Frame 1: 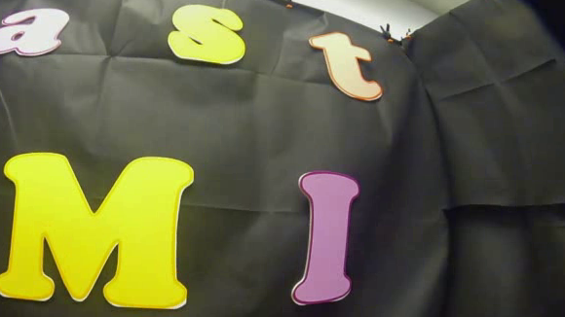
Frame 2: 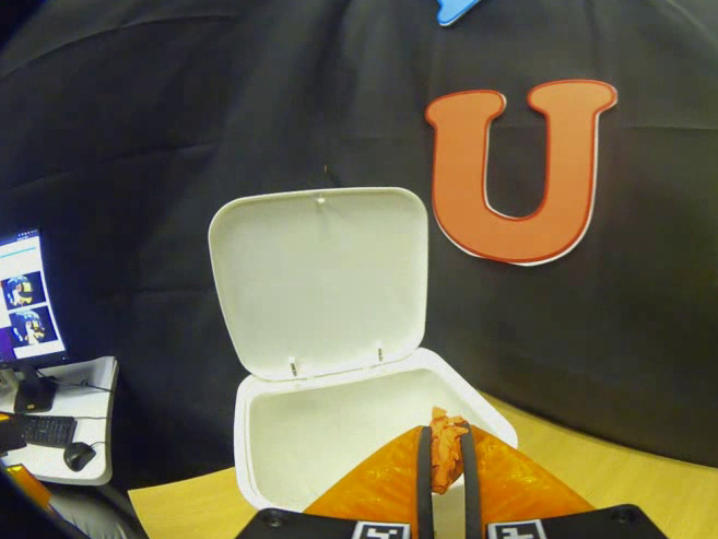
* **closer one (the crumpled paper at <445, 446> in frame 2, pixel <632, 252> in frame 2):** The crumpled paper at <445, 446> in frame 2
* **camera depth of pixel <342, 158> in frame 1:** 73.1 centimetres
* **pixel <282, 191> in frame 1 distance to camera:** 61.7 centimetres
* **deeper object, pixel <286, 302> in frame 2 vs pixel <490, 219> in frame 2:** Pixel <490, 219> in frame 2
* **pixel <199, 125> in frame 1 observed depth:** 60.9 centimetres
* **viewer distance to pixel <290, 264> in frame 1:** 56.6 centimetres
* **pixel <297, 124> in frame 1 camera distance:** 72.2 centimetres
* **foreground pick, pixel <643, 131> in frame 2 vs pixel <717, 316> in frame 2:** Pixel <717, 316> in frame 2
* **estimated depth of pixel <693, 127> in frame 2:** 21.2 centimetres
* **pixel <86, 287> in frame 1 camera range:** 39.0 centimetres
